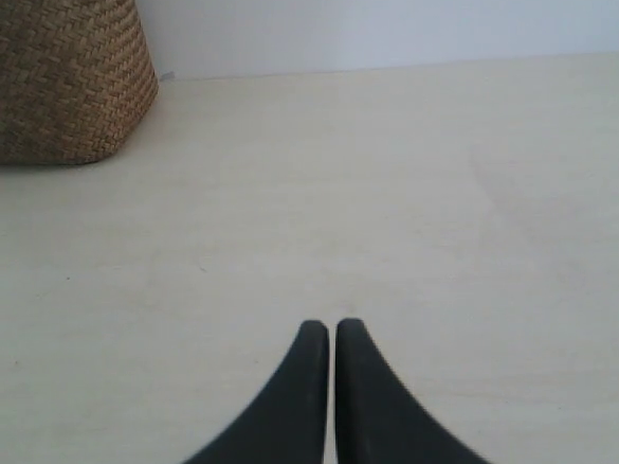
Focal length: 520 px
Measured sideways from the fingers, the position of the basket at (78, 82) is 216 millimeters left.
In the gripper's forward direction, the gap from the tips to the basket measures 363 millimeters.
The gripper's vertical error to the basket, expressed in its own frame, is 22 millimeters up.
